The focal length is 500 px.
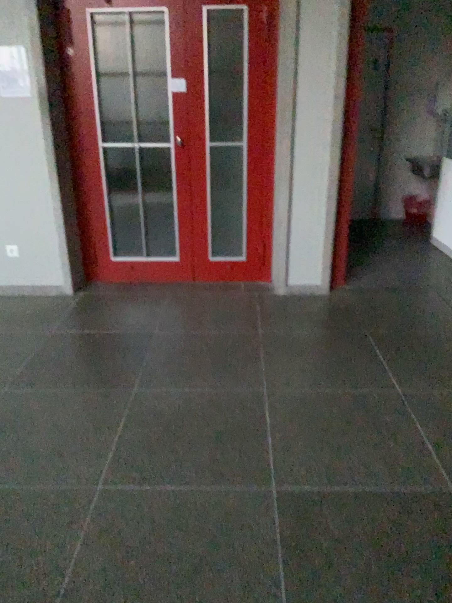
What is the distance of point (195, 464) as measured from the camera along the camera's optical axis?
2.04 metres

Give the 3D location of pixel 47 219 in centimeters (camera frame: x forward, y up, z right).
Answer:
(370, 56, -131)

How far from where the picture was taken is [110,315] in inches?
135

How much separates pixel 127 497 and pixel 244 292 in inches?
85.3

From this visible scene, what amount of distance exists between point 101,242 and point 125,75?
125 cm

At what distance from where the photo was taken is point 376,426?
2.26 m

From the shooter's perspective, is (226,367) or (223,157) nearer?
(226,367)

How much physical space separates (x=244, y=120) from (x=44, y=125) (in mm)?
1398

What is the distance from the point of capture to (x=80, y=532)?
173 centimetres

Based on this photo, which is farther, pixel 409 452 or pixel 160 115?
pixel 160 115

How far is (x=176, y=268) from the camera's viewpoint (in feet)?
13.3

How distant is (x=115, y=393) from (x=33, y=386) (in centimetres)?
45

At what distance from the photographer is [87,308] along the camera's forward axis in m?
3.54

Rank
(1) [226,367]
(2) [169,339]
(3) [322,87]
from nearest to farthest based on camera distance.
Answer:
(1) [226,367] < (2) [169,339] < (3) [322,87]

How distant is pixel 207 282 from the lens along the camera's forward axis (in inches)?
159

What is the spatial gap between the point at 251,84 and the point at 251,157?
50 centimetres

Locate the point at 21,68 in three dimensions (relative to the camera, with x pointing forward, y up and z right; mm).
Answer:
(3324, 1501, -1351)

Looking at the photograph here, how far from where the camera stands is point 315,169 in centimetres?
353

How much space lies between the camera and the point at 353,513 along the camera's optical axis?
179 centimetres

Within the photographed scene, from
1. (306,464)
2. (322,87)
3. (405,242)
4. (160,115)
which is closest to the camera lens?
(306,464)

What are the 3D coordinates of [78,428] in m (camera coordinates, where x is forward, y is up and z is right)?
(2.26, -0.60, -0.66)

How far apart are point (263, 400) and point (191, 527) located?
832 millimetres
